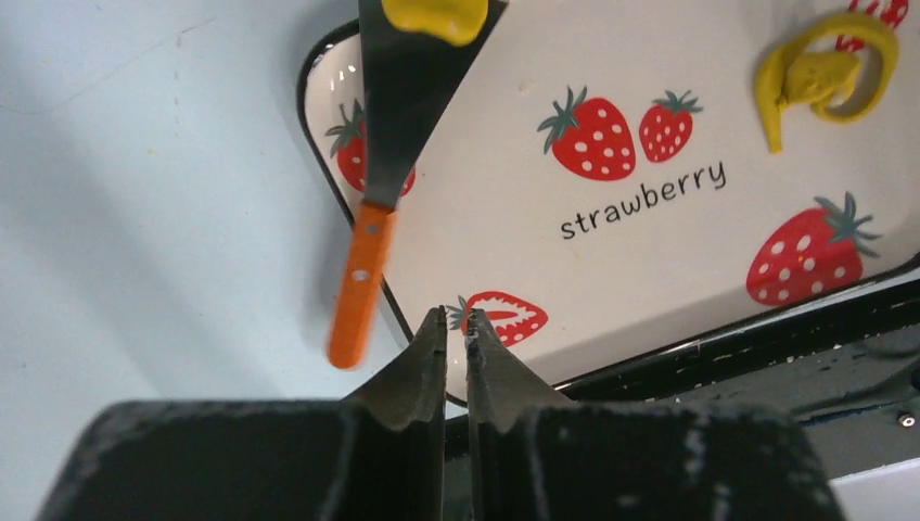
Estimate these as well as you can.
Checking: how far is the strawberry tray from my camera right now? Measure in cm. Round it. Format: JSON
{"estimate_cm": 30}

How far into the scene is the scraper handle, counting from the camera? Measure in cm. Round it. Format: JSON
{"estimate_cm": 30}

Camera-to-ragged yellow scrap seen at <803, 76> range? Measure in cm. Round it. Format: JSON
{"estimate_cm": 27}

